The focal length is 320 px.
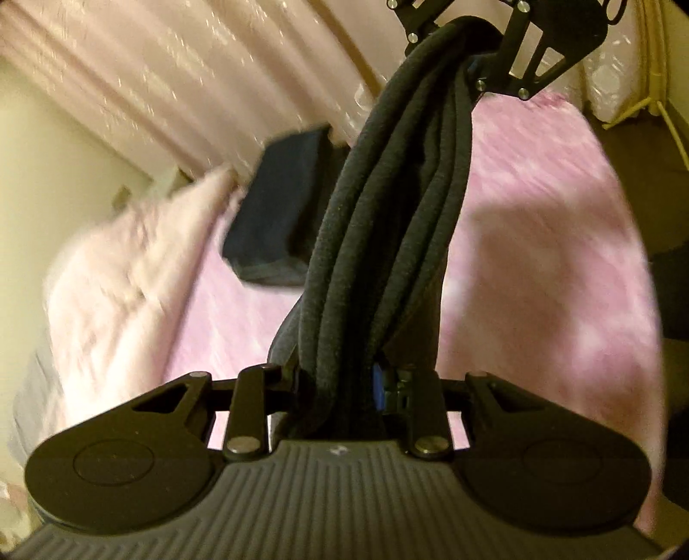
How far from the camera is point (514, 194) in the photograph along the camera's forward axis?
0.47 metres

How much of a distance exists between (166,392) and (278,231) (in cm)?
50.3

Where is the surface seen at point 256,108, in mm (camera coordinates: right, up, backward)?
(-362, 729, -1231)

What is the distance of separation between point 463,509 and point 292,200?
0.58 m

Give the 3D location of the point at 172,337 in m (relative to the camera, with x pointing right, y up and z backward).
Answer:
(-0.494, -0.178, -0.848)

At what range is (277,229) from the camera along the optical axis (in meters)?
0.57

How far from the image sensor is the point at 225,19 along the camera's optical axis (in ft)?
2.73

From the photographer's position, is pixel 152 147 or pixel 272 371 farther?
pixel 152 147

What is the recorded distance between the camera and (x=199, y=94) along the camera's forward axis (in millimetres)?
1150

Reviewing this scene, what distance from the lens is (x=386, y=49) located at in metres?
0.97

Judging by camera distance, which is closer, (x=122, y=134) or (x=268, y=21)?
(x=268, y=21)

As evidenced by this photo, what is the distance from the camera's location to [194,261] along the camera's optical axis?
0.93 metres

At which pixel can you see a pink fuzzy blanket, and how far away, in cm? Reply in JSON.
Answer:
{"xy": [538, 241], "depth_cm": 41.8}

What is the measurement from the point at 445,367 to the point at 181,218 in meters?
0.98

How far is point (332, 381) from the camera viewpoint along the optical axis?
0.11 metres

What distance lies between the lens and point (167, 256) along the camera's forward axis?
94.3 cm

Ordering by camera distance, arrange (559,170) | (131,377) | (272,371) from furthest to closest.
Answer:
(131,377)
(559,170)
(272,371)

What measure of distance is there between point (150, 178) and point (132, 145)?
25.4cm
